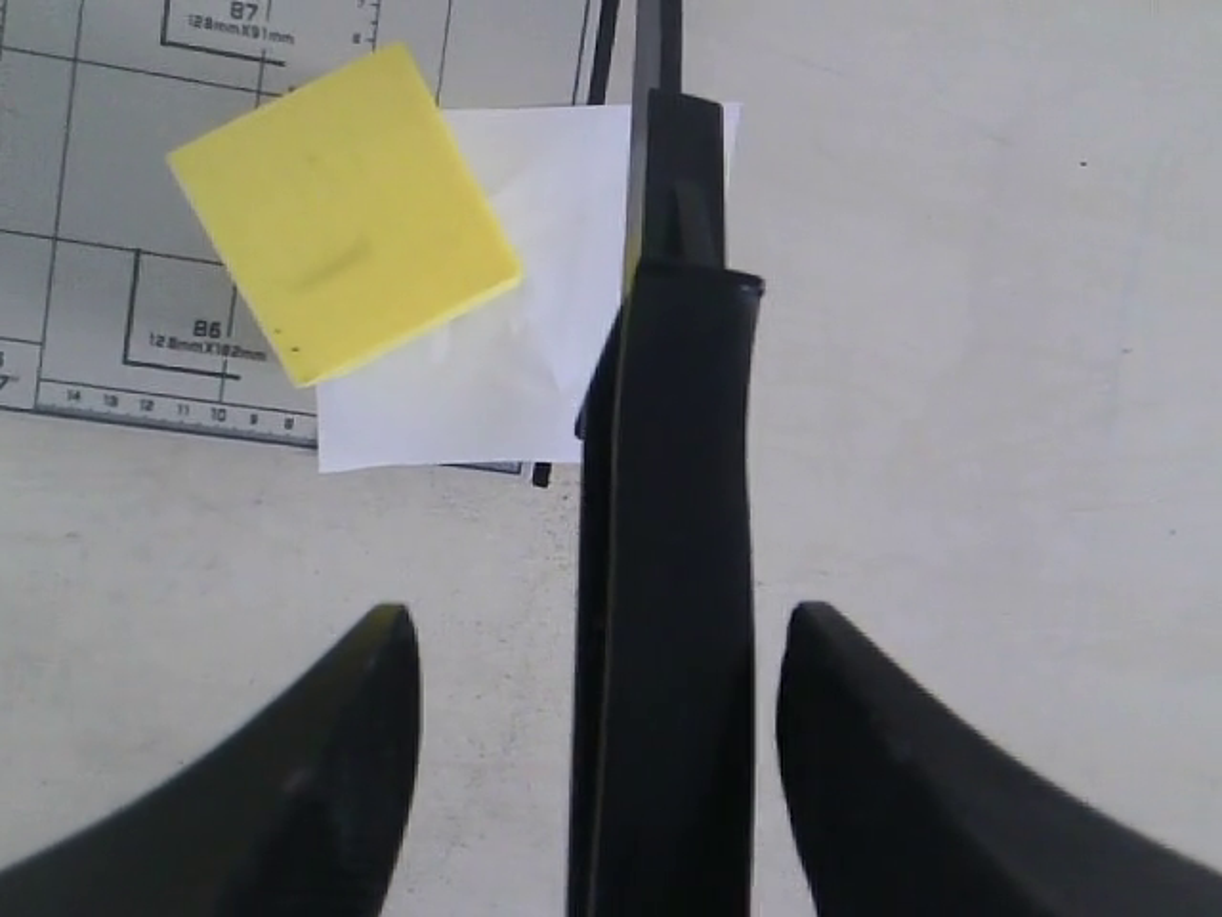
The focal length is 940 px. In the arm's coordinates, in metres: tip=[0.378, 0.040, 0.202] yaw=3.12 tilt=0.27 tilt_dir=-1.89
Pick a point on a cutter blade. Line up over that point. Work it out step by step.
Cutter blade: pixel (669, 575)
Spot straight below the gripper: (603, 667)
Gap right in the image ≈ 0.006 m
Gap up in the image ≈ 0.015 m
Image right, in the arm's axes = (cos(yaw), sin(yaw)) = (cos(3.12), sin(3.12)) = (-1.000, 0.022)
Image up, in the arm's axes = (-sin(yaw), cos(yaw)) = (-0.022, -1.000)
Move = gap right · image right + gap up · image up = 0.006 · (-1.000, 0.022) + 0.015 · (-0.022, -1.000) = (-0.006, -0.015) m
New position = tip + move = (0.378, 0.040) + (-0.006, -0.015) = (0.372, 0.025) m
Distance to move = √((-0.006)² + (-0.015)²) = 0.016 m
Lined up already (within 0.02 m)? 0.016 < 0.02, so yes
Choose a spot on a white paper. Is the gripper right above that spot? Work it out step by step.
White paper: pixel (518, 365)
Spot straight below the gripper: (603, 667)
Gap right in the image ≈ -0.010 m
Gap up in the image ≈ 0.032 m
Image right, in the arm's axes = (cos(yaw), sin(yaw)) = (cos(3.12), sin(3.12)) = (-1.000, 0.022)
Image up, in the arm's axes = (-sin(yaw), cos(yaw)) = (-0.022, -1.000)
Move = gap right · image right + gap up · image up = -0.010 · (-1.000, 0.022) + 0.032 · (-0.022, -1.000) = (0.009, -0.032) m
New position = tip + move = (0.378, 0.040) + (0.009, -0.032) = (0.387, 0.008) m
Distance to move = √(0.009² + (-0.032)²) = 0.033 m
Lined up (within 0.02 m)? 0.033 ≥ 0.02, so no
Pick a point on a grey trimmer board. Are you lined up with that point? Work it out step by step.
Grey trimmer board: pixel (115, 230)
Spot straight below the gripper: (603, 667)
Gap right in the image ≈ -0.126 m
Gap up in the image ≈ 0.068 m
Image right, in the arm's axes = (cos(yaw), sin(yaw)) = (cos(3.12), sin(3.12)) = (-1.000, 0.022)
Image up, in the arm's axes = (-sin(yaw), cos(yaw)) = (-0.022, -1.000)
Move = gap right · image right + gap up · image up = -0.126 · (-1.000, 0.022) + 0.068 · (-0.022, -1.000) = (0.125, -0.071) m
New position = tip + move = (0.378, 0.040) + (0.125, -0.071) = (0.503, -0.031) m
Distance to move = √(0.125² + (-0.071)²) = 0.144 m
Lined up (within 0.02 m)? 0.144 ≥ 0.02, so no
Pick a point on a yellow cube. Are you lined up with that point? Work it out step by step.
Yellow cube: pixel (346, 213)
Spot straight below the gripper: (603, 667)
Gap right in the image ≈ -0.050 m
Gap up in the image ≈ 0.069 m
Image right, in the arm's axes = (cos(yaw), sin(yaw)) = (cos(3.12), sin(3.12)) = (-1.000, 0.022)
Image up, in the arm's axes = (-sin(yaw), cos(yaw)) = (-0.022, -1.000)
Move = gap right · image right + gap up · image up = -0.050 · (-1.000, 0.022) + 0.069 · (-0.022, -1.000) = (0.048, -0.070) m
New position = tip + move = (0.378, 0.040) + (0.048, -0.070) = (0.426, -0.030) m
Distance to move = √(0.048² + (-0.070)²) = 0.085 m
Lined up (within 0.02 m)? 0.085 ≥ 0.02, so no
